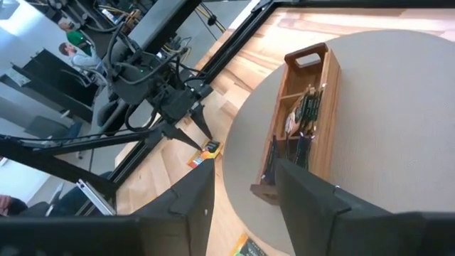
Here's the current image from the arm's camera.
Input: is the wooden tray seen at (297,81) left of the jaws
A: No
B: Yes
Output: A
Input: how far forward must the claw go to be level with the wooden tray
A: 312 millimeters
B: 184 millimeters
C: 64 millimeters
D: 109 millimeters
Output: A
